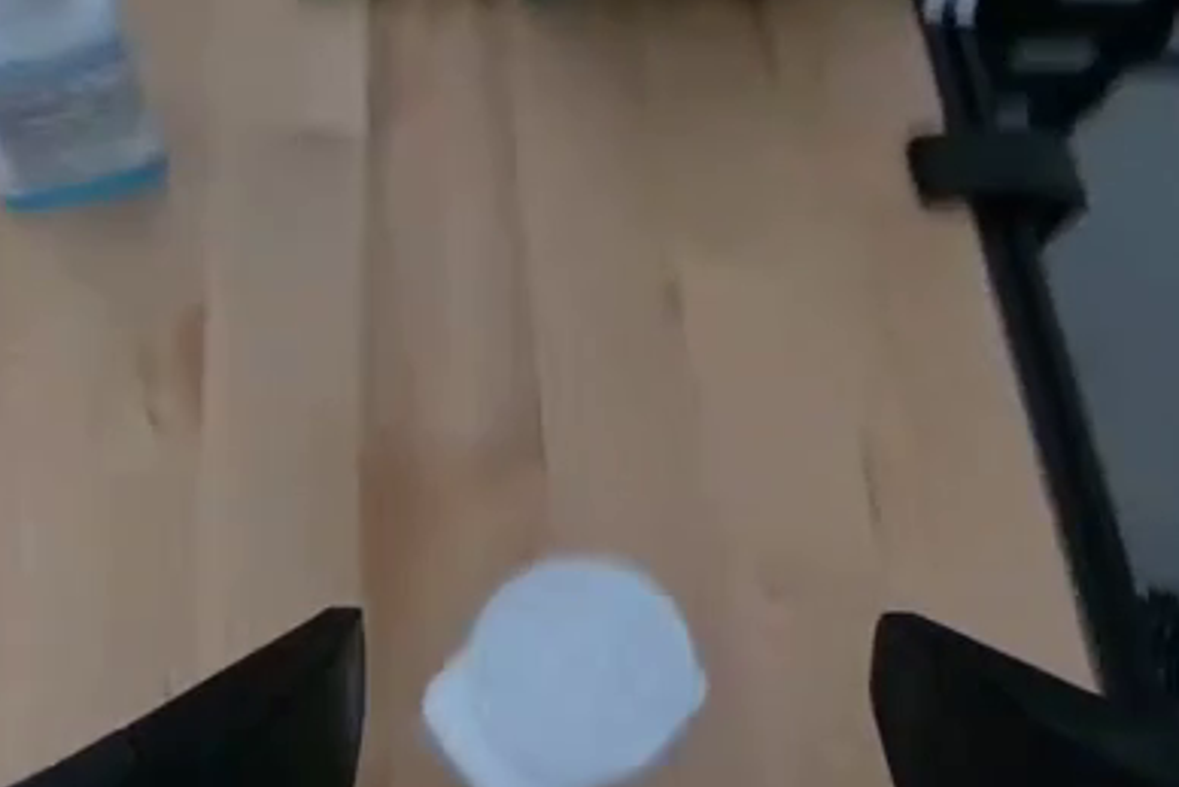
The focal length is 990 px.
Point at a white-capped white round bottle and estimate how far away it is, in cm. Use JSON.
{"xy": [566, 688], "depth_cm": 16.5}
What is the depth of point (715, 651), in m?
0.262
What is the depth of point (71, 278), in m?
0.274
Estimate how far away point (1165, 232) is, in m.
1.443
